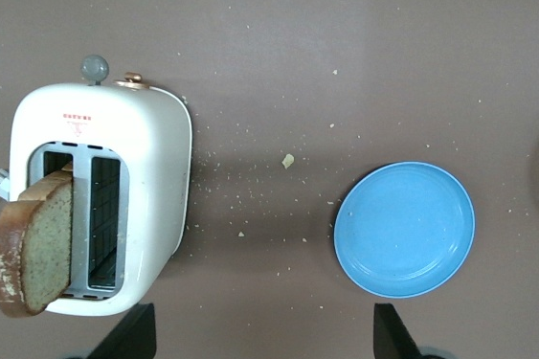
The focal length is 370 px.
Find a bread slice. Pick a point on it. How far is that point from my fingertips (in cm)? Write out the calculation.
Where the fingertips would meet: at (265, 311), depth ≈ 16.4 cm
Bread slice: at (32, 247), depth ≈ 28.0 cm
Forward = object depth - fingertip depth = 28.0 - 16.4 = 11.6 cm
Right of the fingertips ≈ -18.6 cm
Down from the fingertips ≈ -0.4 cm
Straight-line distance = √(forward² + right² + down²) = √(11.6² + (-18.6)² + (-0.4)²) = 21.9 cm
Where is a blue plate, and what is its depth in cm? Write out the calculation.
Pixel: (406, 221)
Opposite edges: (334, 229), (474, 229)
Span in pixels = 474 - 334 = 140 px
True span ≈ 20.0 cm
Depth = focal length · true span / span in pixels = 370 · 20.0 / 140 = 52.9 cm
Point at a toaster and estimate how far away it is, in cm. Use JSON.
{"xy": [123, 132], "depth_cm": 32.4}
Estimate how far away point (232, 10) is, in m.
0.46
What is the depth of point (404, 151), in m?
0.52
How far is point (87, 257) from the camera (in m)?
0.35
